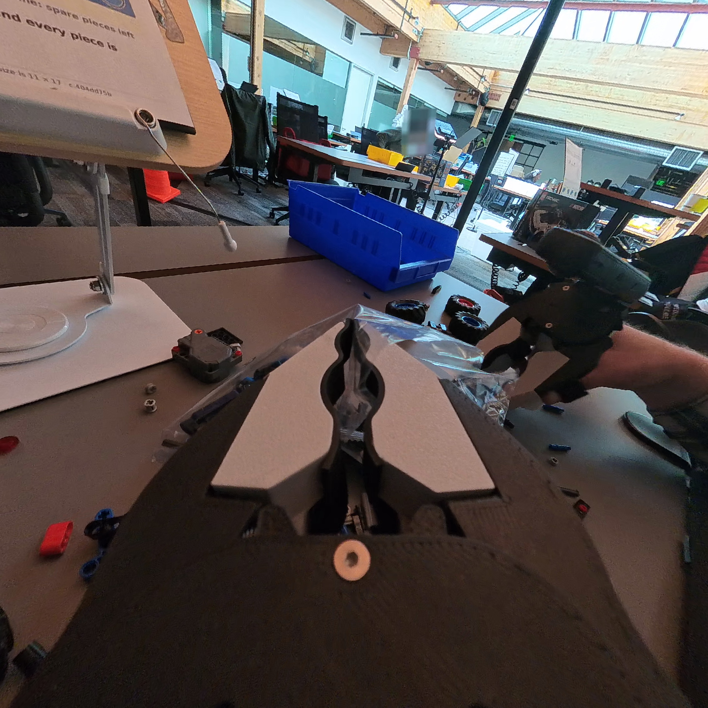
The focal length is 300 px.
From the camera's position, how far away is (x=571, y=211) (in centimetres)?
139.7

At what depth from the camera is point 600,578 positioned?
0.165 feet

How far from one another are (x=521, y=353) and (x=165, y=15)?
432 millimetres

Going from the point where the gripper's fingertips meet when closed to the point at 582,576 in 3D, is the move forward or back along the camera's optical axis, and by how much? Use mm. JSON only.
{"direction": "back", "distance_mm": 101}

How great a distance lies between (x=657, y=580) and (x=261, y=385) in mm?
326

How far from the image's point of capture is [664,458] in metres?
0.340

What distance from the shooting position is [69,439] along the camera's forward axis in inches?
7.70

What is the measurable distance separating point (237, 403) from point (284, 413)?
0.049 ft

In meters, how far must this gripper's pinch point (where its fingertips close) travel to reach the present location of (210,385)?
0.171

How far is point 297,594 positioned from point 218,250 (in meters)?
0.529

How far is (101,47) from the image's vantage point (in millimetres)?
187

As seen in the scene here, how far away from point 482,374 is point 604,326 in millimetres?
169

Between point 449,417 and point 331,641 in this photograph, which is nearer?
point 331,641

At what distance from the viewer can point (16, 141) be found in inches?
6.46

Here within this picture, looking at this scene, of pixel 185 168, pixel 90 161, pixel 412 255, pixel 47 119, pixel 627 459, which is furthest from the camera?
pixel 412 255

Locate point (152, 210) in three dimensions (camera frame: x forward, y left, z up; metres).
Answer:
(2.481, 1.686, 1.200)

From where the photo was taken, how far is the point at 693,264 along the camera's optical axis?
1.953 m

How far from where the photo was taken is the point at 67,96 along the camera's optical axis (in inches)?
6.49

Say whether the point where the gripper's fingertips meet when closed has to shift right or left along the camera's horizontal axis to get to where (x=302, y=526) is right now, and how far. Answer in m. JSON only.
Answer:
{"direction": "left", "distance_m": 0.033}

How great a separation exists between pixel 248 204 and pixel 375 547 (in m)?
3.870

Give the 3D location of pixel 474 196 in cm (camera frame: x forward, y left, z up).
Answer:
(139.8, -56.8, 74.2)

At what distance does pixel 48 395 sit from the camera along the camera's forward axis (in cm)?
21.3

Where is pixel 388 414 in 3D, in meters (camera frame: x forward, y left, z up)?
(0.082, -0.010, -0.017)

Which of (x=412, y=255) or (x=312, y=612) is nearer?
(x=312, y=612)

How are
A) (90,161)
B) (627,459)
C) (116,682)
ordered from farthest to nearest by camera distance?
(627,459), (90,161), (116,682)

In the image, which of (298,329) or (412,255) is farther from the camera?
(412,255)

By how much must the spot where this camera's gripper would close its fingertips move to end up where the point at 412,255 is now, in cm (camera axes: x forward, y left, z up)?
(51.2, -13.0, 20.5)
